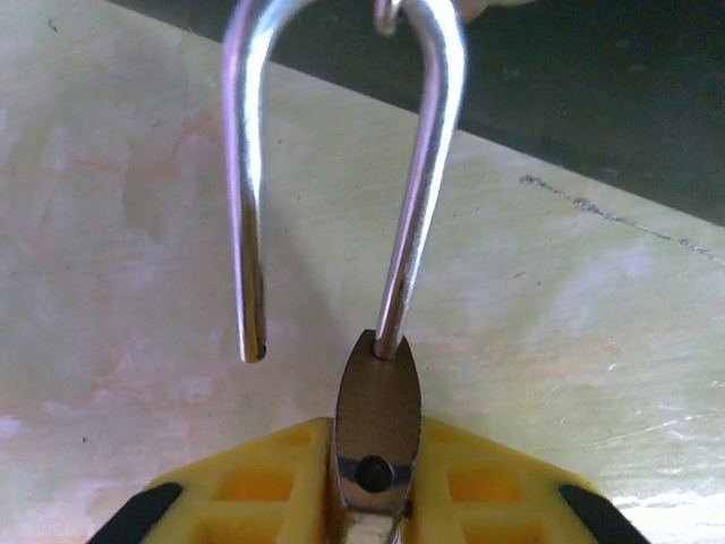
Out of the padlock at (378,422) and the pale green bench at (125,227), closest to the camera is the padlock.
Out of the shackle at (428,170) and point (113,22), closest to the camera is the shackle at (428,170).
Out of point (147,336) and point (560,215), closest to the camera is point (560,215).
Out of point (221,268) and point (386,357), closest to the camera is point (386,357).
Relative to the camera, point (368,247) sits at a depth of 10 centimetres.
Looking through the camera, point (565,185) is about 9 centimetres away.
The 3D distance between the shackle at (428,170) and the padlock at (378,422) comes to 4 centimetres.
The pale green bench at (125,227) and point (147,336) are 3 centimetres apart.
